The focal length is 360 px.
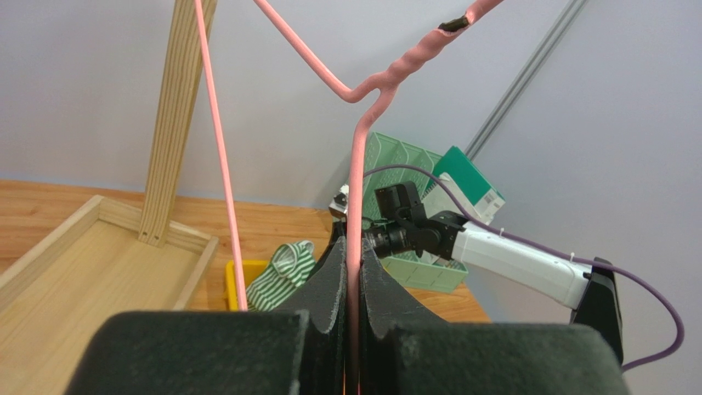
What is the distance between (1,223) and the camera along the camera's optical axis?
0.592m

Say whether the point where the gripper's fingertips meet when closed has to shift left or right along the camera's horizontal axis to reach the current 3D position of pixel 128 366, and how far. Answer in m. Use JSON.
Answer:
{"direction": "left", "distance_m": 0.019}

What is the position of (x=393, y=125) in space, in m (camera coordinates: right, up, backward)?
(0.100, 0.201, -0.947)

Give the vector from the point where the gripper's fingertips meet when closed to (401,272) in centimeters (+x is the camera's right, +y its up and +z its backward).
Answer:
(11.5, -15.9, -73.9)

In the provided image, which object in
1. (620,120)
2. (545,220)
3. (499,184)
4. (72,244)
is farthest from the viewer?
(499,184)

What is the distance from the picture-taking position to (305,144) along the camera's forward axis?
0.881 metres

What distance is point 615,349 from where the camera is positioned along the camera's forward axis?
1.412 feet

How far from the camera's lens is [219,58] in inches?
26.81

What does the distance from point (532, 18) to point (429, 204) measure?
0.541m

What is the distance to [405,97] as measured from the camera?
904 mm

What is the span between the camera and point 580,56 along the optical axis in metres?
0.892

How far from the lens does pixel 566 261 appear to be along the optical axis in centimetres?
48.9

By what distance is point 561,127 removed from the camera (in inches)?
35.95

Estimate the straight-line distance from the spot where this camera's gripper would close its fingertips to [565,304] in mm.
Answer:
446

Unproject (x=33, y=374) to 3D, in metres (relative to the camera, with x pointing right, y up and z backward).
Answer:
(-0.415, -0.223, -0.454)

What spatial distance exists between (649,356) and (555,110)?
0.594 metres

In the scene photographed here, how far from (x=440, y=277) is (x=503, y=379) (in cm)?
94.6

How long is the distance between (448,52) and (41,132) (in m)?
0.865

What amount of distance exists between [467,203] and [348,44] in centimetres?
46.6

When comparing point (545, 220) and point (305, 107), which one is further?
point (545, 220)

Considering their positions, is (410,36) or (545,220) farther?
(545,220)

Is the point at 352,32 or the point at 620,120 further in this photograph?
the point at 620,120

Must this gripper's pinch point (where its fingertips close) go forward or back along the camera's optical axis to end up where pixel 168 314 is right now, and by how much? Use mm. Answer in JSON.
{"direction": "back", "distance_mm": 115}

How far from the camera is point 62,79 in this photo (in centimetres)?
60.5

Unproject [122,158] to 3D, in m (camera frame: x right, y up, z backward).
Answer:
(-0.482, 0.087, -0.729)

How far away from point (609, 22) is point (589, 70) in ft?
0.373

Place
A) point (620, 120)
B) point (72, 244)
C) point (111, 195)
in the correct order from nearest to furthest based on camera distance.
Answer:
point (72, 244)
point (111, 195)
point (620, 120)
